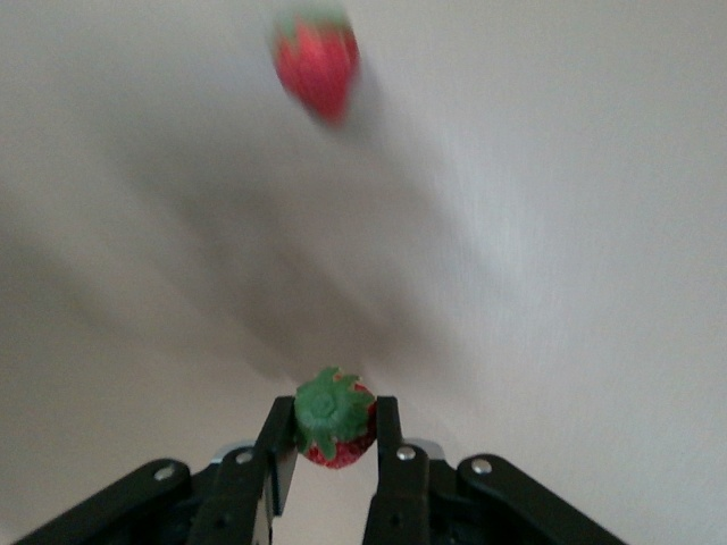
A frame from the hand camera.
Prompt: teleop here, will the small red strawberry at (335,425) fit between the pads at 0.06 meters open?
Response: yes

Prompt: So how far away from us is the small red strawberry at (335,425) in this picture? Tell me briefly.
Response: Its depth is about 0.138 meters.

